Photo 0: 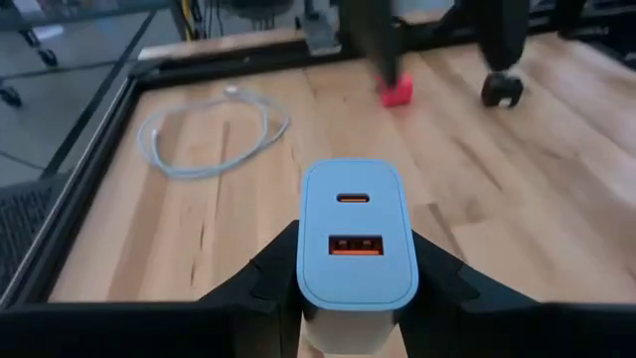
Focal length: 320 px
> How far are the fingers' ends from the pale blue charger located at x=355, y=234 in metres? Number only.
0.031
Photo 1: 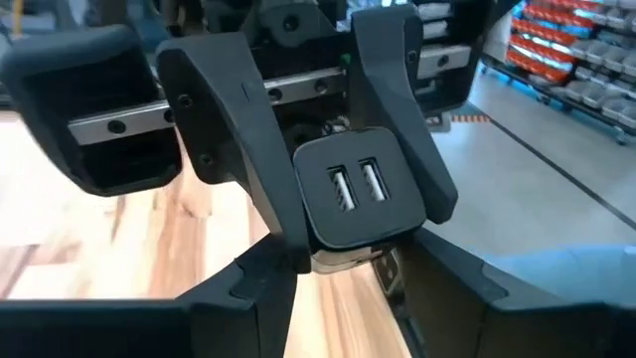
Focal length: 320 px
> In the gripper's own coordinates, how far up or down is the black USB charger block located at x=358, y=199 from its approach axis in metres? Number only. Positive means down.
-0.023
